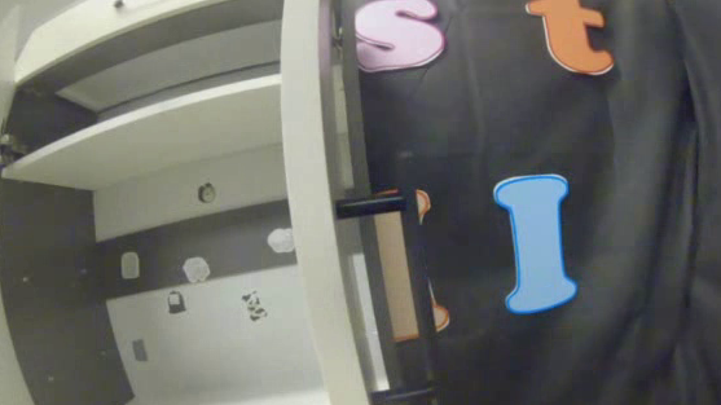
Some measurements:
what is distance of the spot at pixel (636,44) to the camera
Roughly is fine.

The picture puts the spot at pixel (636,44) at a depth of 685 mm.

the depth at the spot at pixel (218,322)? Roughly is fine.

The range from the camera to the spot at pixel (218,322) is 586 mm.

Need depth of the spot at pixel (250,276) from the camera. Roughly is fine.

From the viewpoint of this photo, the spot at pixel (250,276) is 593 mm away.

